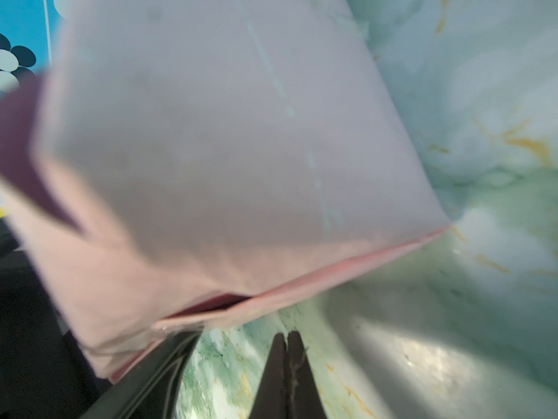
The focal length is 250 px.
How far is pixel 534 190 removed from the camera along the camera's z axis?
0.053m

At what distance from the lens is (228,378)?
0.193 m

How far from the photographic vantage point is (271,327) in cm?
14.2

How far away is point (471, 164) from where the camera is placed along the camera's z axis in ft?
0.206

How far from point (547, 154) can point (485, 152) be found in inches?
0.43

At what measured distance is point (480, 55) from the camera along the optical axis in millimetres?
60

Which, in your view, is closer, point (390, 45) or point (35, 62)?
point (390, 45)

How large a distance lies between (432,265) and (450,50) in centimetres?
5.7

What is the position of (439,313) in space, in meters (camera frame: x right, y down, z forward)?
(0.046, 0.028, 0.070)

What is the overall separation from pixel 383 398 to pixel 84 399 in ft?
0.451

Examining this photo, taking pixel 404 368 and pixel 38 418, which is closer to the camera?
pixel 404 368

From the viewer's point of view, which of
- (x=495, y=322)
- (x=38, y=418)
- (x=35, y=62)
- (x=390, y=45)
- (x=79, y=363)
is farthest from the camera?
(x=35, y=62)

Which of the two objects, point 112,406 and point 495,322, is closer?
point 495,322

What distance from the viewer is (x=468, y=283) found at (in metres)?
0.064

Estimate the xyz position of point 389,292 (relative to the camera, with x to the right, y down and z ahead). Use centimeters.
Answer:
(3.7, 2.6, 8.3)

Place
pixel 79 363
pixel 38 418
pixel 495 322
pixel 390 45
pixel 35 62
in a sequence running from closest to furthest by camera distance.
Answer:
pixel 495 322
pixel 390 45
pixel 38 418
pixel 79 363
pixel 35 62

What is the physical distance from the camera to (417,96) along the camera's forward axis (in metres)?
0.073

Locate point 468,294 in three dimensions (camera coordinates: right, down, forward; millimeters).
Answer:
(50, 21, 64)

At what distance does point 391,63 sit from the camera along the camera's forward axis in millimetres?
80

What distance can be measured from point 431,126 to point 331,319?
7.7 cm

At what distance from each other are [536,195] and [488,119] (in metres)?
0.020

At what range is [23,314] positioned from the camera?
126 millimetres
